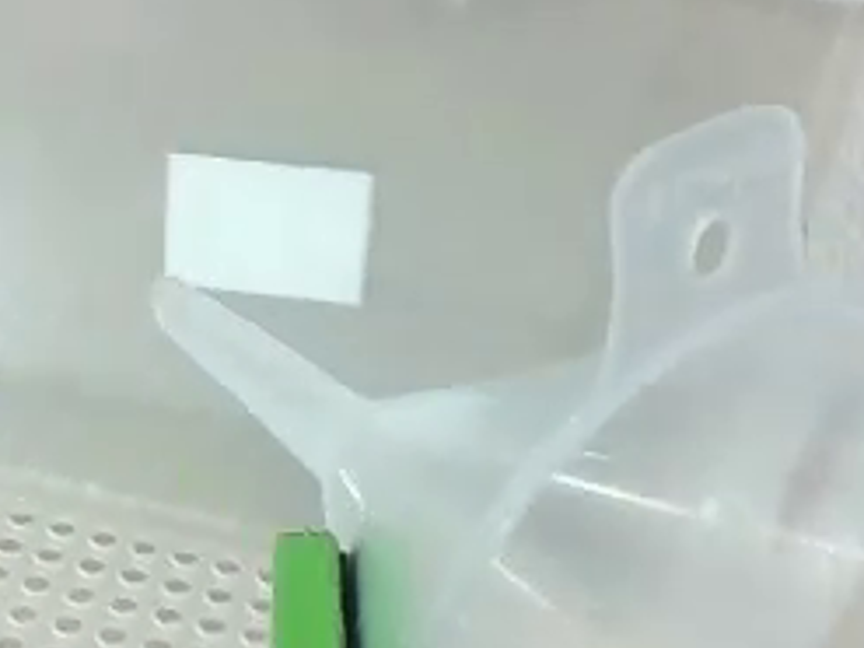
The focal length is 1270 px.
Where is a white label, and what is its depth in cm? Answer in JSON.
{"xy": [271, 225], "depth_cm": 31.5}
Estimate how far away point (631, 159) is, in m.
0.296
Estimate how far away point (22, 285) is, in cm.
33.0
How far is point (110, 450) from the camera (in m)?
0.349
